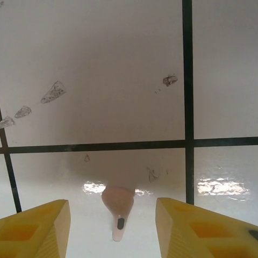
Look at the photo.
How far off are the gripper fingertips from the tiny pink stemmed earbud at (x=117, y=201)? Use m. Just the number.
0.018
